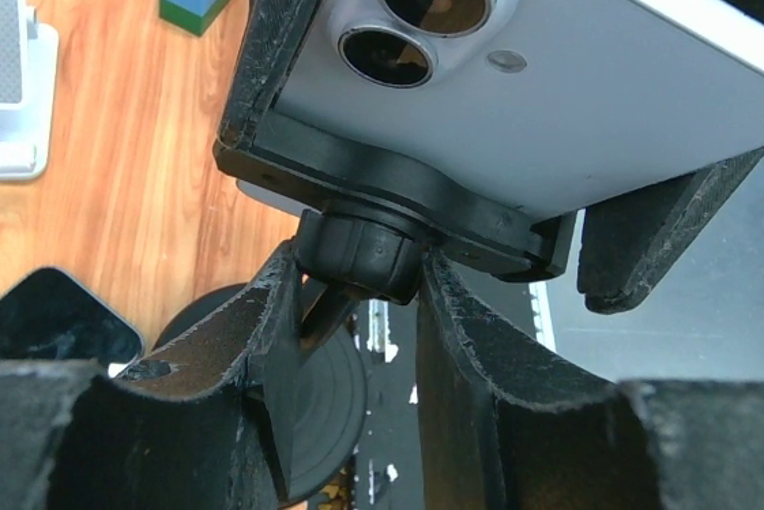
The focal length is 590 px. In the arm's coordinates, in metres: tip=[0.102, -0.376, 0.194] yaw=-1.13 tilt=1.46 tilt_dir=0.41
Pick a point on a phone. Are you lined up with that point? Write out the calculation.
Phone: pixel (519, 56)
Going straight down, the gripper lands at: (362, 257)
Error right in the image ≈ 0.005 m
Error up in the image ≈ -0.003 m
Image right, in the arm's axes = (cos(yaw), sin(yaw)) = (cos(-1.13), sin(-1.13)) = (0.427, -0.904)
Image up, in the arm's axes = (-sin(yaw), cos(yaw)) = (0.904, 0.427)
Move = error right × image right + error up × image up = 0.005 × (0.427, -0.904) + (-0.003) × (0.904, 0.427) = (-0.001, -0.006) m
Goal = tip + move = (0.102, -0.376) + (-0.001, -0.006) = (0.101, -0.382) m
Distance to move = √((-0.001)² + (-0.006)²) = 0.006 m
Lined up (within 0.02 m)? 0.006 < 0.02, so yes
